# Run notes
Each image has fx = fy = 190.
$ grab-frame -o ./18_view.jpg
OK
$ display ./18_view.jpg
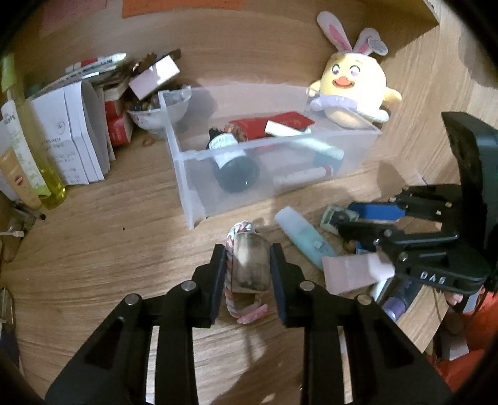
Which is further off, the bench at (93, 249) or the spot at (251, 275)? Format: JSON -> {"value": "bench at (93, 249)"}
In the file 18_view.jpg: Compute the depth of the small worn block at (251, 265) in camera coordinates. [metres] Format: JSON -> {"value_m": 0.111}
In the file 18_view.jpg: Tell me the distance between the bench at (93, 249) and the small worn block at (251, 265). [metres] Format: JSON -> {"value_m": 0.153}
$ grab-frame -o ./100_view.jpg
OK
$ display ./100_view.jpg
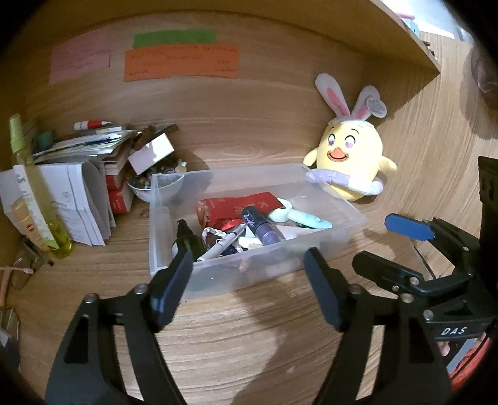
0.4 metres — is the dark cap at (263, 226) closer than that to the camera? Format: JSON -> {"value": true}
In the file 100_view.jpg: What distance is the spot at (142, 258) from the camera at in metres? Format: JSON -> {"value_m": 0.221}
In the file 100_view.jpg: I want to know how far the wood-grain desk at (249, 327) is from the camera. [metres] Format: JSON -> {"value_m": 0.170}
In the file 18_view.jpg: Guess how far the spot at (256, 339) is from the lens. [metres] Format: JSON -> {"value_m": 0.110}
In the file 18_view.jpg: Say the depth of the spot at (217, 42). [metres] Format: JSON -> {"value_m": 0.249}
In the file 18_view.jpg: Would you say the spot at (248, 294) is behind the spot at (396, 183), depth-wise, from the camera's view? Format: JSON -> {"value": false}
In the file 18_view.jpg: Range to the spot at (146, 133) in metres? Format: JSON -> {"value_m": 0.267}
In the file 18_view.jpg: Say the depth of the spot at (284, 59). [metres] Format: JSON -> {"value_m": 0.317}
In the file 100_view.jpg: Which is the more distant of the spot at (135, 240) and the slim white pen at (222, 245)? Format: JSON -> {"value": "spot at (135, 240)"}
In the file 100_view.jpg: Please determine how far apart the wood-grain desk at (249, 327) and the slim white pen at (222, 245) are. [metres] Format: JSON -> {"value_m": 0.097}
